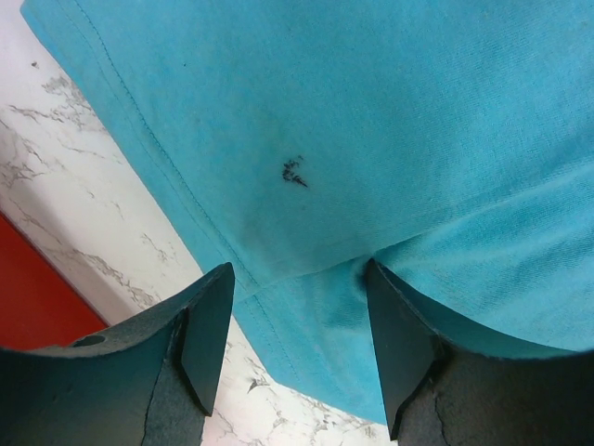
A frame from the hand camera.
- Is pixel (545, 42) less than 24 cm from the camera? Write 1 for yes and 0 for no.
- 1
- If you stretched a string from the cloth at (294, 172) straight to pixel (213, 312), how long would it be? No need to be exact.
- 6 cm.
- Work out whether pixel (222, 122) or pixel (213, 312) is the more distant one.
- Pixel (222, 122).
- What is the distance between the camera and pixel (291, 376)? No need to be exact.
- 20 cm.
- How far from the camera would you say pixel (144, 135) is? No need to be exact.
- 15 cm.
